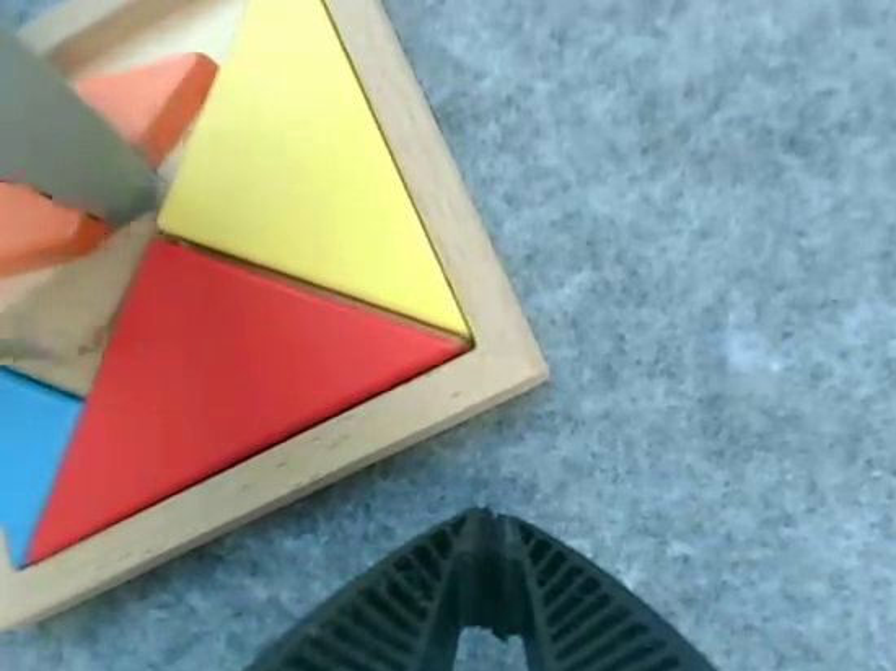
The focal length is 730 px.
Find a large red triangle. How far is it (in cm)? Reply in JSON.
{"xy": [225, 362], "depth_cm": 14.0}
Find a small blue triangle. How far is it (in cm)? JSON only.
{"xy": [38, 414], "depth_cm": 14.5}
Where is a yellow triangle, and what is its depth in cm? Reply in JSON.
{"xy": [287, 183], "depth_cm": 14.3}
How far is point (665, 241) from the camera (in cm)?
13.9
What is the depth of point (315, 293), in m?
0.139
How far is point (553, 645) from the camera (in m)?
0.094
